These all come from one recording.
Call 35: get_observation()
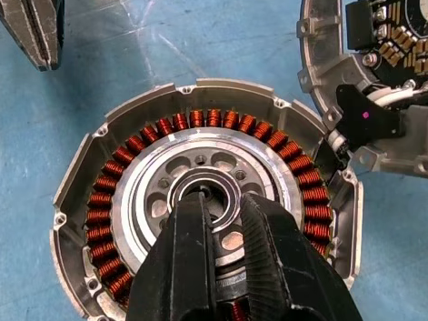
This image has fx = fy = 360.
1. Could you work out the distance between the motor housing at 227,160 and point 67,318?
0.078m
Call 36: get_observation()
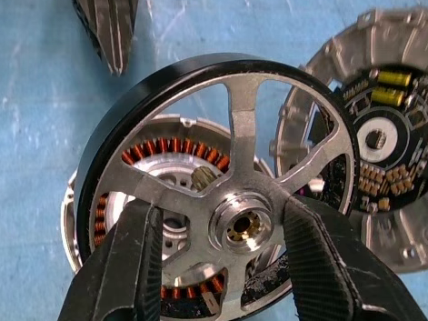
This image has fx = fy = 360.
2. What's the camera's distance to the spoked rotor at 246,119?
0.091m
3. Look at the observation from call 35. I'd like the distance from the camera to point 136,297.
0.062m
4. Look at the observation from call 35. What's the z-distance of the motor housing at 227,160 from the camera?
0.117m
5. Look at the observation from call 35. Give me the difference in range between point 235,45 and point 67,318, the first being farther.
0.068m
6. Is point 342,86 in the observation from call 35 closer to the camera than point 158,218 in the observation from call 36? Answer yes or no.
no
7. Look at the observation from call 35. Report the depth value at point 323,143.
0.117m
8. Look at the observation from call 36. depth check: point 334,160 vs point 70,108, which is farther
point 70,108
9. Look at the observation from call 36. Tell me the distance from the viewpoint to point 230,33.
0.250m
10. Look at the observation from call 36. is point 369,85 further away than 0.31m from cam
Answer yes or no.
no
